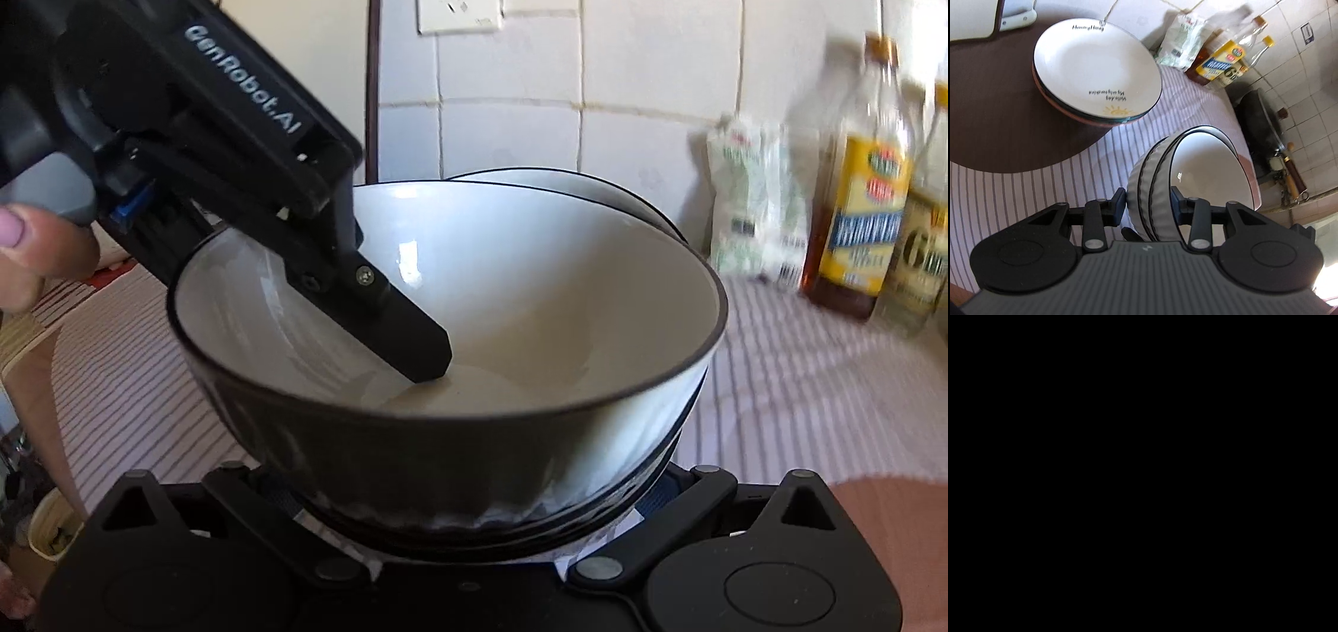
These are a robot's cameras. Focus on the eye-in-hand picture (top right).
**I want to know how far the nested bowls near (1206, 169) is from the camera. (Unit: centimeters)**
Close to 18.0cm.

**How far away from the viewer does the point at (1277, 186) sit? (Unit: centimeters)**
Depth: 93.6cm.

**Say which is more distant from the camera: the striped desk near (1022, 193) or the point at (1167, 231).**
Probably the striped desk near (1022, 193).

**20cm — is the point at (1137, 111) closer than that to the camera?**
No

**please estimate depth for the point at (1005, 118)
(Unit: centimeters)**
Somewhere near 17.3cm.

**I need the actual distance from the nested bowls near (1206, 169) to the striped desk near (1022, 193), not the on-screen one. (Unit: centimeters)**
20.2cm

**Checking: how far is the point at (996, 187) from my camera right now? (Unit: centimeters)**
That's 14.6cm.

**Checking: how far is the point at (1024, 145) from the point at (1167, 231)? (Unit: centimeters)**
approx 18.4cm

